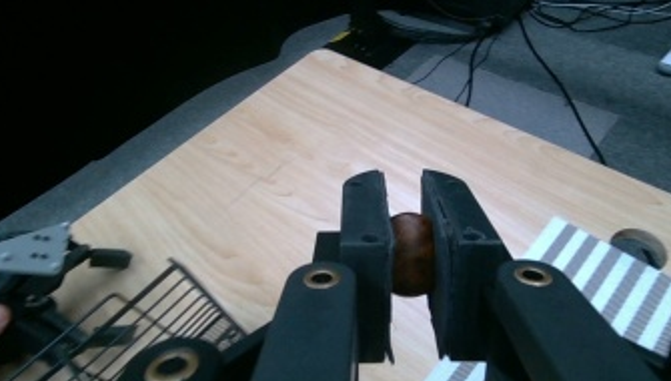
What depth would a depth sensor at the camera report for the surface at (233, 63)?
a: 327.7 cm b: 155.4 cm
b
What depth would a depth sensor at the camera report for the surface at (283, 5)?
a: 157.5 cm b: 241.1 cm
a
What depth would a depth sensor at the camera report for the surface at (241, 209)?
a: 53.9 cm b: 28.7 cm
a
